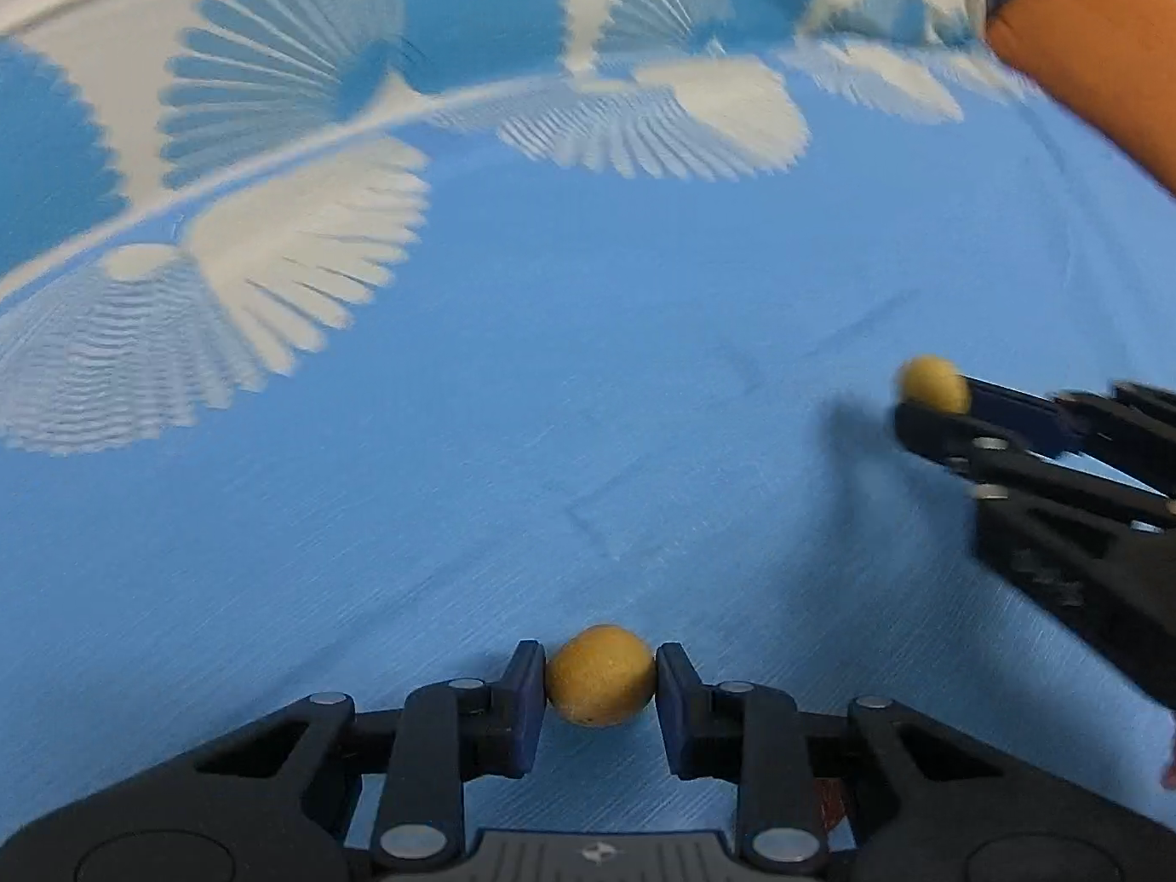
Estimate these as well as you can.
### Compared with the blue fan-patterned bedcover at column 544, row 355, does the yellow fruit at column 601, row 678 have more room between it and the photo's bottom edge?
no

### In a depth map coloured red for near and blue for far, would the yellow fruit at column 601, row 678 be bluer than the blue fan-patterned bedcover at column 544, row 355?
no

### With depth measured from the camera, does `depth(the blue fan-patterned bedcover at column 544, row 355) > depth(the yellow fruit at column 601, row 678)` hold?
yes

